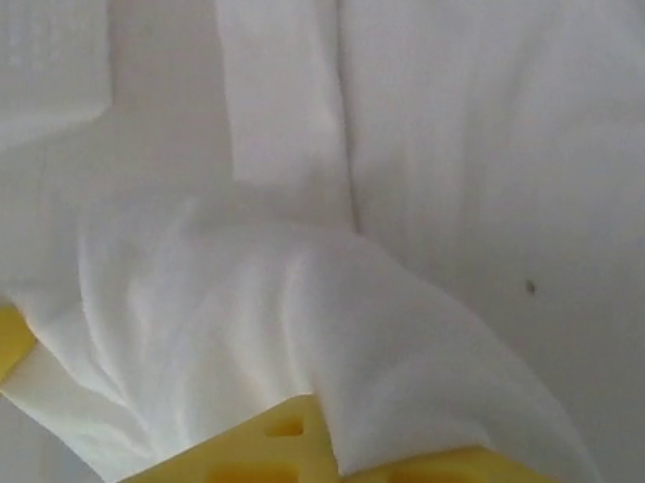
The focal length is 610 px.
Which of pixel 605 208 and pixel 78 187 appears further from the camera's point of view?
pixel 78 187

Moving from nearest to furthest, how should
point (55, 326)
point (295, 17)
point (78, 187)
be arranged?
point (55, 326)
point (295, 17)
point (78, 187)

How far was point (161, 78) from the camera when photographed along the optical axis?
0.375m

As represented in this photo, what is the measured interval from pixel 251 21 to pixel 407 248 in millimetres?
152

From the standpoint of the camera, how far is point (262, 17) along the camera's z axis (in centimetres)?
31.4

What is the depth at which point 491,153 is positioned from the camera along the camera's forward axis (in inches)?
9.18

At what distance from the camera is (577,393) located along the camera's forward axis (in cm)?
21.6

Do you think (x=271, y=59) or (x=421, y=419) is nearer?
(x=421, y=419)

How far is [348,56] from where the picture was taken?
277 millimetres

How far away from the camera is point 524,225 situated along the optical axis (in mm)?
226

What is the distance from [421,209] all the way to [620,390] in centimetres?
10.0

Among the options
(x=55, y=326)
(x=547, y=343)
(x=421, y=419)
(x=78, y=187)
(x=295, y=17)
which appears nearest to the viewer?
(x=421, y=419)

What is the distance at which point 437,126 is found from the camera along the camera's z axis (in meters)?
0.248

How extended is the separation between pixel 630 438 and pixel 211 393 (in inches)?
5.95

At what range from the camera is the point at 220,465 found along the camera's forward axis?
0.239ft

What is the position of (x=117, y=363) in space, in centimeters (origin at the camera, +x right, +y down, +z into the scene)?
(-5.4, 3.2, 16.5)

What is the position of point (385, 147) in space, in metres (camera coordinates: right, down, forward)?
(0.028, -0.041, 0.266)

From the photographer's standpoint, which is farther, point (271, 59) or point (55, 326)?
point (271, 59)

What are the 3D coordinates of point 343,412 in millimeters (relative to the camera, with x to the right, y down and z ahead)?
(3, 22, 81)

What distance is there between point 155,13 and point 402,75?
0.641ft

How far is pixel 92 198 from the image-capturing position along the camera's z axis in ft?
1.422

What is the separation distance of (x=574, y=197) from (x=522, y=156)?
24mm

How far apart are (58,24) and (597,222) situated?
32.3cm
